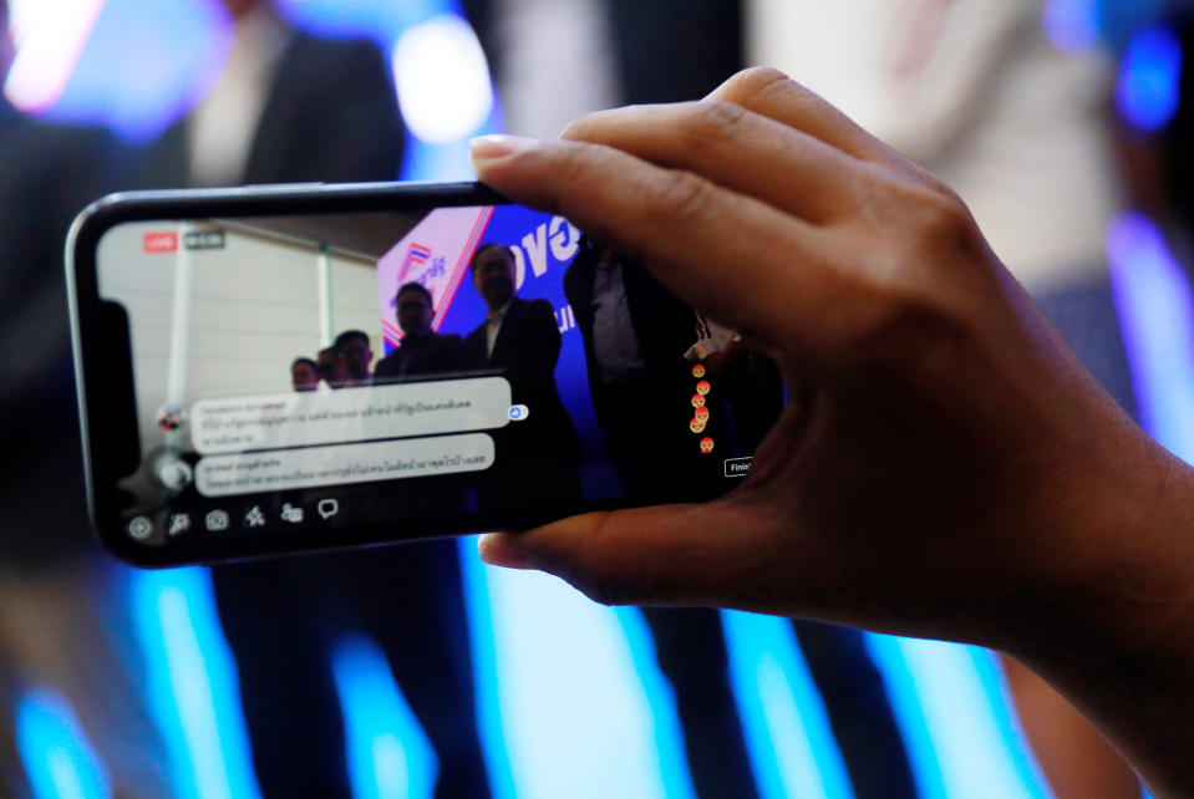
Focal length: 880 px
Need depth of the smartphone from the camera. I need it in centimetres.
17.3

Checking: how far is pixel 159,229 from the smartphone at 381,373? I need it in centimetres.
4.9

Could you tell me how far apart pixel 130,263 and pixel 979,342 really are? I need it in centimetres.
15.2

